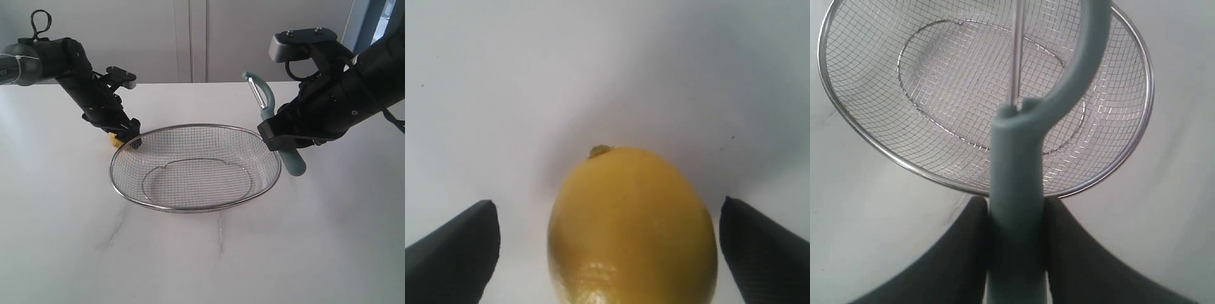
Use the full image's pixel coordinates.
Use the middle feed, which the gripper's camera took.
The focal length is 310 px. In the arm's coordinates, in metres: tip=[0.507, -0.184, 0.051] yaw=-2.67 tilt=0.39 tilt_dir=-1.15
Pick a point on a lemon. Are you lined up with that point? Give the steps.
Lemon: pixel (633, 221)
Spot straight below the gripper: (610, 220)
Error right in the picture ≈ 0.005 m
Error up in the picture ≈ 0.008 m
Picture right, in the arm's axes = (cos(yaw), sin(yaw)) = (cos(-2.67), sin(-2.67)) = (-0.891, -0.454)
Picture up, in the arm's axes = (-sin(yaw), cos(yaw)) = (0.454, -0.891)
Move = error right × picture right + error up × picture up = 0.005 × (-0.891, -0.454) + 0.008 × (0.454, -0.891) = (-0.001, -0.009) m
New position = tip + move = (0.507, -0.184) + (-0.001, -0.009) = (0.506, -0.193) m
Distance to move = √((-0.001)² + (-0.009)²) = 0.009 m
Lined up (within 0.02 m)? 0.009 < 0.02, so yes
